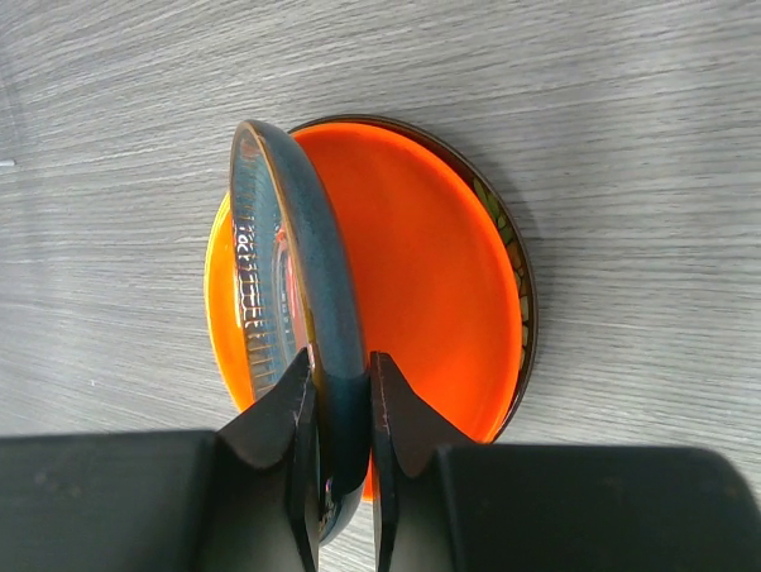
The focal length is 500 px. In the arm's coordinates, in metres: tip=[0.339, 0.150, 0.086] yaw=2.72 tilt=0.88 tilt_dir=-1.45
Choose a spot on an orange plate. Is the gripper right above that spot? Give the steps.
Orange plate: at (430, 266)
Where the gripper would land: (411, 337)
Gap right in the picture ≈ 0.007 m
Gap up in the picture ≈ 0.027 m
Picture right, in the arm's axes = (cos(yaw), sin(yaw)) = (cos(2.72), sin(2.72)) = (-0.912, 0.409)
Picture up, in the arm's axes = (-sin(yaw), cos(yaw)) = (-0.409, -0.912)
Move = gap right × picture right + gap up × picture up = 0.007 × (-0.912, 0.409) + 0.027 × (-0.409, -0.912) = (-0.017, -0.022) m
Goal = tip + move = (0.339, 0.150) + (-0.017, -0.022) = (0.322, 0.128) m
Length of the move = √((-0.017)² + (-0.022)²) = 0.028 m
Lined up (within 0.02 m)? 0.028 ≥ 0.02, so no
